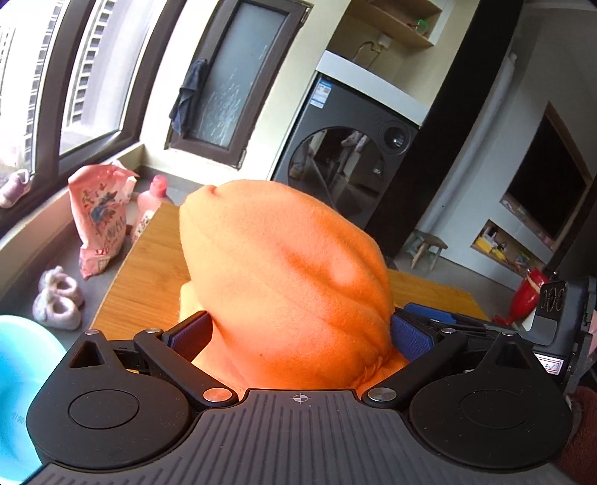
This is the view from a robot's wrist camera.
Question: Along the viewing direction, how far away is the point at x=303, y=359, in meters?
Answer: about 0.117 m

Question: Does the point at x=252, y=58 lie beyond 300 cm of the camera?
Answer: no

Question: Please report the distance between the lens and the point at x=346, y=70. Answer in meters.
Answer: about 1.180 m

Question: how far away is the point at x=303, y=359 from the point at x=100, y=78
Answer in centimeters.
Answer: about 166.1 cm

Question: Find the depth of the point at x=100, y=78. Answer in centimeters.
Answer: about 100.2 cm

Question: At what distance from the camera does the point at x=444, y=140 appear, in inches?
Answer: about 55.6 in

